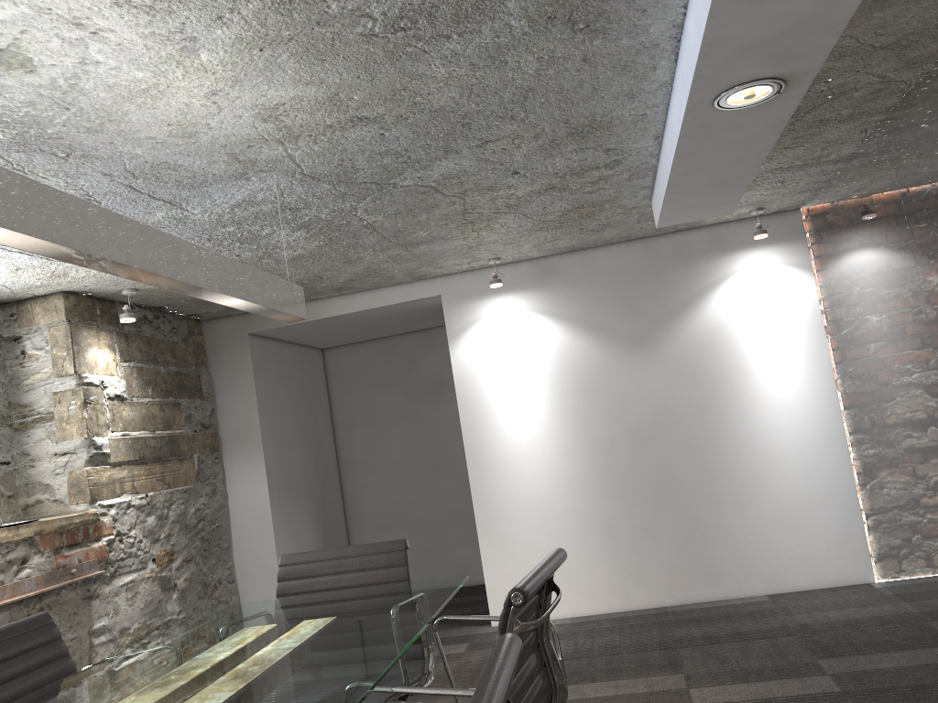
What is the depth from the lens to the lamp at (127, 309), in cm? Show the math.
Edges: (128, 288), (128, 323)
Physical size across the view: about 18.3 cm
Apparent size = 323 - 288 = 35 px
Focal length: about 810 px
Depth = focal length * physical size / apparent size = 810 * 18.3 / 35 = 423.5 cm
